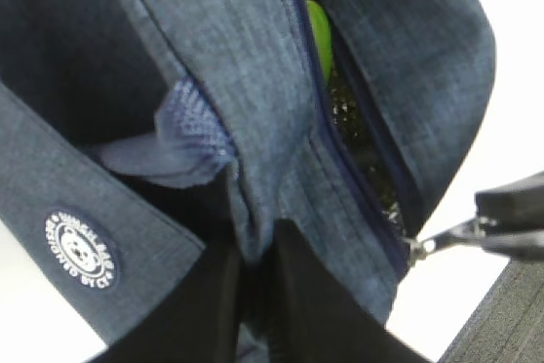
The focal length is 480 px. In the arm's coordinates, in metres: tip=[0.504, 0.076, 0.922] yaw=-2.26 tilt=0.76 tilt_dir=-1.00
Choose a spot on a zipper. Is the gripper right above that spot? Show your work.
Zipper: at (325, 128)
Where the gripper would land: (167, 269)
Error right in the picture ~ 0.012 m
Error up in the picture ~ 0.027 m
Picture right, in the arm's axes = (cos(yaw), sin(yaw)) = (cos(-2.26), sin(-2.26)) = (-0.636, -0.772)
Picture up, in the arm's axes = (-sin(yaw), cos(yaw)) = (0.772, -0.636)
Move = error right * picture right + error up * picture up = 0.012 * (-0.636, -0.772) + 0.027 * (0.772, -0.636) = (0.013, -0.026) m
Goal = tip + move = (0.504, 0.076) + (0.013, -0.026) = (0.517, 0.050) m
Length of the move = sqrt(0.013**2 + (-0.026)**2) = 0.029 m
Lined up (within 0.02 m)? 0.029 >= 0.02, so no
